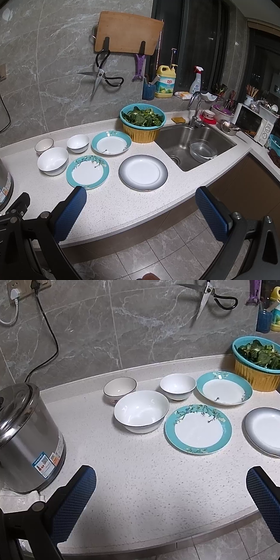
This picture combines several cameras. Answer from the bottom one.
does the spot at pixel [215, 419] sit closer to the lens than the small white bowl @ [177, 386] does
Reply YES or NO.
YES
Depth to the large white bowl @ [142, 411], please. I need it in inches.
23.1 in
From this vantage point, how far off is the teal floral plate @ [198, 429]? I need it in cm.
49.5 cm
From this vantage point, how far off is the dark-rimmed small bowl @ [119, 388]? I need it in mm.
666 mm
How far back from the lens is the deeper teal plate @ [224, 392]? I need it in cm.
60.2 cm
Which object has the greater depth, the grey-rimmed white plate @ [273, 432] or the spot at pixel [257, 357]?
the spot at pixel [257, 357]
